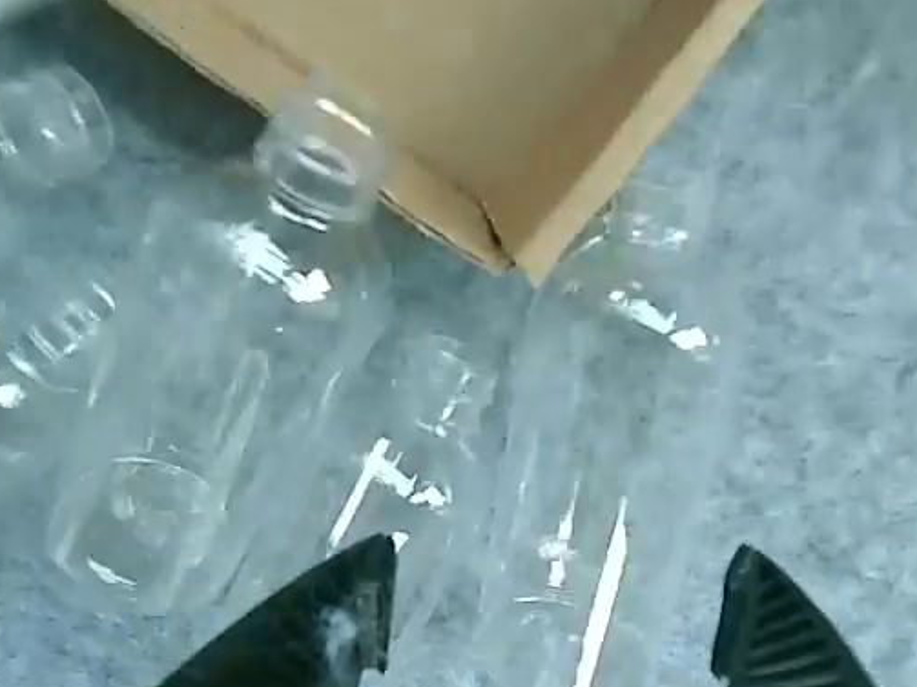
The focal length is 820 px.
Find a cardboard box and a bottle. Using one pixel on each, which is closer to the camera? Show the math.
Cardboard box: pixel (522, 88), depth ~ 16.6 cm
Bottle: pixel (226, 358), depth ~ 18.6 cm
Comparison: 16.6 < 18.6
Closer: cardboard box
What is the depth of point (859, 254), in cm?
17.7
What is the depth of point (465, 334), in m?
0.18
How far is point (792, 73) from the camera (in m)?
0.17
